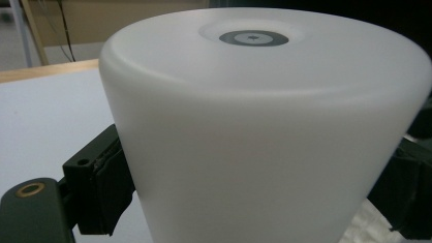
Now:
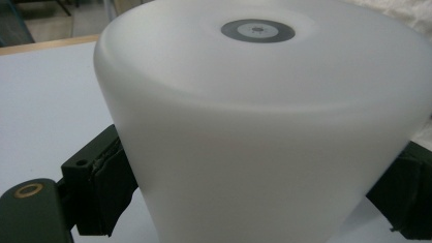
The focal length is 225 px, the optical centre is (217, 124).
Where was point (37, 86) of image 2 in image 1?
out of view
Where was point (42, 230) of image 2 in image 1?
on the gripper
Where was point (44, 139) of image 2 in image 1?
out of view
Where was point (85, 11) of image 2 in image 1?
out of view
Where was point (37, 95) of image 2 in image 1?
out of view
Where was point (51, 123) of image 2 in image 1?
out of view
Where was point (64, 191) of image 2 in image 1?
on the gripper
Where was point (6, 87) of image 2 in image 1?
out of view
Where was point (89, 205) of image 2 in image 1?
on the gripper
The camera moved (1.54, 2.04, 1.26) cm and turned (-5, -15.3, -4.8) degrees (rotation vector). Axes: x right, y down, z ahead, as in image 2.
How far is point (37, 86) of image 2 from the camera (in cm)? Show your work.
Same point in image 1: out of view, so can't triangulate
Depth by eye ≈ 25.8 cm
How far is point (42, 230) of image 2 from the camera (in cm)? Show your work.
Same point in image 1: it moves with the camera, so can't triangulate
Depth by eye ≈ 5.0 cm
